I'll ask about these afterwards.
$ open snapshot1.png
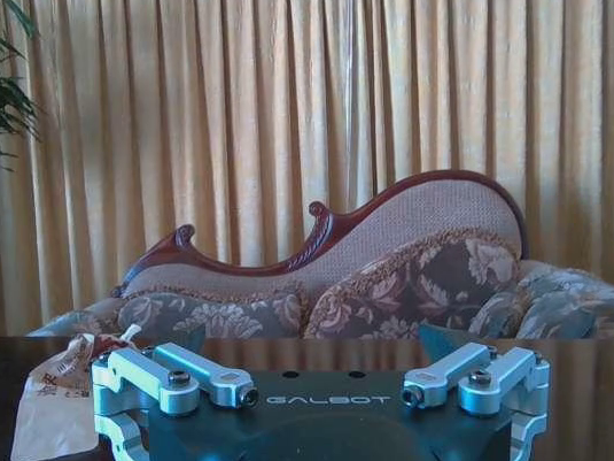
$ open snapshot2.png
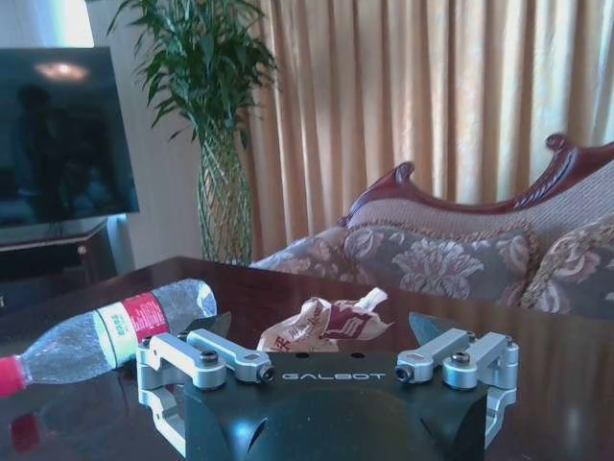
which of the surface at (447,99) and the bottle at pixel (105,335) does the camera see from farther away Looks like the surface at (447,99).
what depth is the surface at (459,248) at 4.5 feet, roughly.
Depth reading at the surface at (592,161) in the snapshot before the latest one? 7.4 feet from the camera.
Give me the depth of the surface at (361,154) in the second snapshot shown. Its depth is about 7.8 feet.
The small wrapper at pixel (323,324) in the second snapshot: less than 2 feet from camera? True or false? true
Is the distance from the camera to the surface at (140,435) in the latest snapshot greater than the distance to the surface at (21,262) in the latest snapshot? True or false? false
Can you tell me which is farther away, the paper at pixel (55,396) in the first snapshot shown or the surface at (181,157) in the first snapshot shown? The surface at (181,157) in the first snapshot shown is further away.
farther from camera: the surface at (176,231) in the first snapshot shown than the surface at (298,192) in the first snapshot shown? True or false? false
